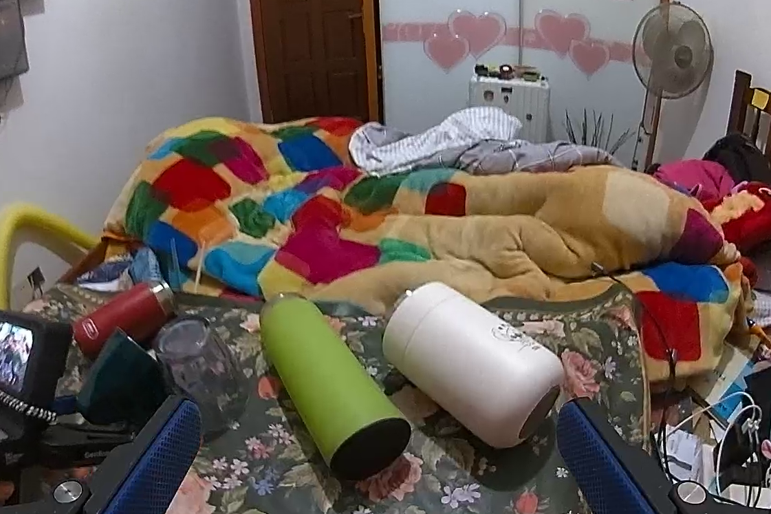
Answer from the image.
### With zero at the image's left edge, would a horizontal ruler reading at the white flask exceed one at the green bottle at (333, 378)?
yes

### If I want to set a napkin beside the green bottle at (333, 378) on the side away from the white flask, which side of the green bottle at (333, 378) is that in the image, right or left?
left

